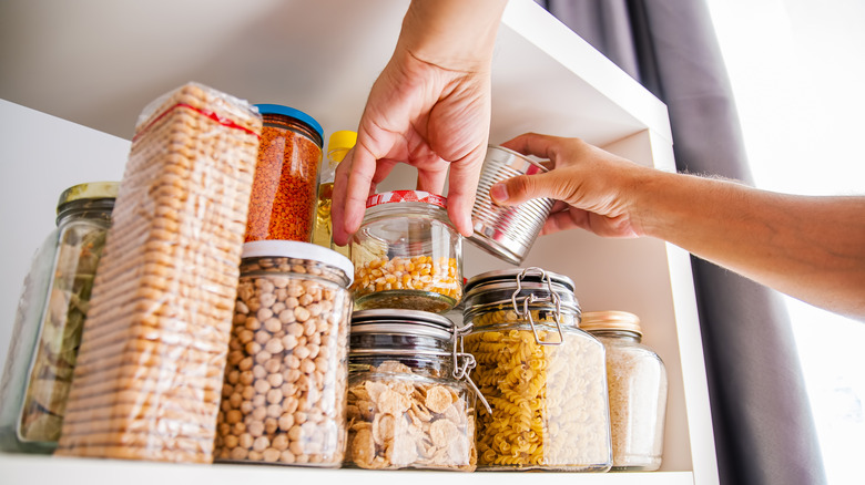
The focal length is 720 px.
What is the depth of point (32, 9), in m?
0.613
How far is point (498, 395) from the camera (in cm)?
61.8
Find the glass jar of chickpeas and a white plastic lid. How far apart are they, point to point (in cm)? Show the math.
Glass jar of chickpeas: pixel (286, 358), depth ≈ 45.3 cm
White plastic lid: pixel (299, 254), depth ≈ 48.0 cm
Gap in the image plane ≈ 6.5 cm
Depth gap = 48.0 - 45.3 = 2.7 cm
Distance = sqrt(gap in the image plane^2 + depth gap^2) = sqrt(6.5^2 + 2.7^2) = 7.0 cm
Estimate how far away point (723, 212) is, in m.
0.694
